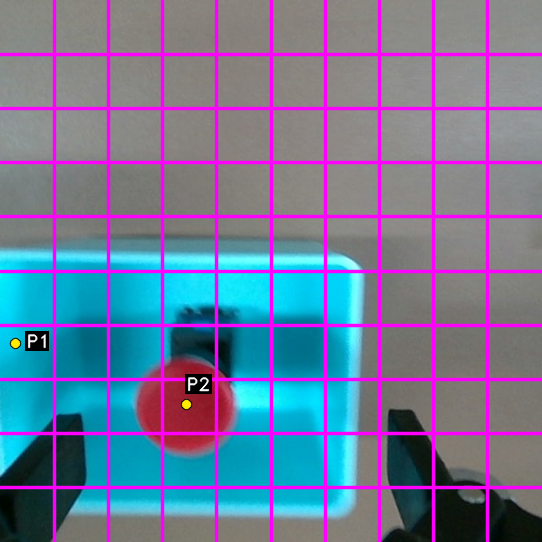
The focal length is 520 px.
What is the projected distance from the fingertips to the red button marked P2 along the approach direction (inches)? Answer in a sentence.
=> The fingertips would draw even with the red button marked P2 after a forward move of 1.0 inches.
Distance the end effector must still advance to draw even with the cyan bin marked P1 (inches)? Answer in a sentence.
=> Looking down the gripper's axis, the fingertips are behind the cyan bin marked P1 by 1.8 inches.
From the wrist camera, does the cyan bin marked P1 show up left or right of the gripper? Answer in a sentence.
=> The cyan bin marked P1 is positioned to the gripper's left.
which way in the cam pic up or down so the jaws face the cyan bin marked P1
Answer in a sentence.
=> In this camera frame, the fingers aim at the cyan bin marked P1 once they move up.
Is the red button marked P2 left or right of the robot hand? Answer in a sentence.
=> Relative to my fingers, the red button marked P2 is on my left.
